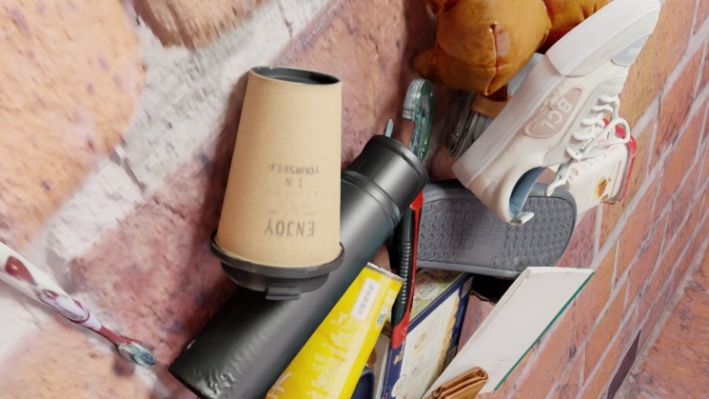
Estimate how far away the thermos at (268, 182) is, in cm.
58.7
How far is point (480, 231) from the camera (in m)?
0.881
